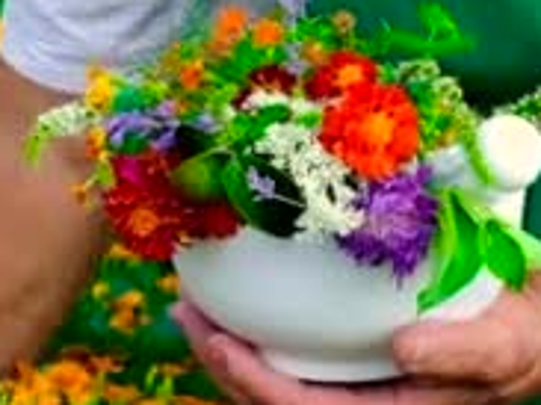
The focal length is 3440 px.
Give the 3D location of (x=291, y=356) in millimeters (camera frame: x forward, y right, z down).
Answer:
(2205, 13, 99)

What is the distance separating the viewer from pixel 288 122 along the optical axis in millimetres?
2064

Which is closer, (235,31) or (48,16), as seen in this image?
(235,31)

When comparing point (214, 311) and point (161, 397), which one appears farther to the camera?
point (161, 397)

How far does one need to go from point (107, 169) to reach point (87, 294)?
84 cm

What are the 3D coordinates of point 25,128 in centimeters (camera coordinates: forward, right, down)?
(261, -19, -6)

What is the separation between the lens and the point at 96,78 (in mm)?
2162

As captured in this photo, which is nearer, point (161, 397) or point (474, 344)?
point (474, 344)

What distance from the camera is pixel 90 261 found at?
2.67m

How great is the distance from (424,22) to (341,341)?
265 millimetres

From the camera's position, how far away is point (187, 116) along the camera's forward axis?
6.95ft

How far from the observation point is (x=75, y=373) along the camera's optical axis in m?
2.62

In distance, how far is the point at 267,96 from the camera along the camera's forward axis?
82.5 inches

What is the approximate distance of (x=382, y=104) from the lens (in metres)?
2.02

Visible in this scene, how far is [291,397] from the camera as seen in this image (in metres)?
2.18

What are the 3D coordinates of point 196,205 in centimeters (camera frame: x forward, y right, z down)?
(209, -4, 0)

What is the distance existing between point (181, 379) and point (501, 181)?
0.89 metres

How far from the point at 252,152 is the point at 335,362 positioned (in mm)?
192

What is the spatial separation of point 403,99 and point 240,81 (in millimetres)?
136

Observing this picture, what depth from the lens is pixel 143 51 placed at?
258cm

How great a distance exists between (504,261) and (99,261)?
0.67 m
